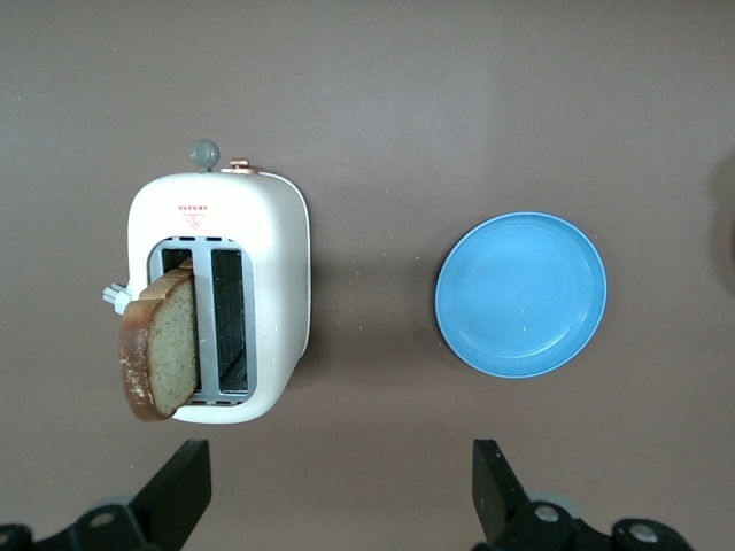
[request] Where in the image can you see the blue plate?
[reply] (519, 294)
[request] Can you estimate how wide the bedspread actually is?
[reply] This photo doesn't show any bedspread.
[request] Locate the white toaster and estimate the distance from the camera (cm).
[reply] (277, 277), 37.9 centimeters
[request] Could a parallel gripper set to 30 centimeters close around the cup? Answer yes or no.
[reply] No cup in view, so I can't say.
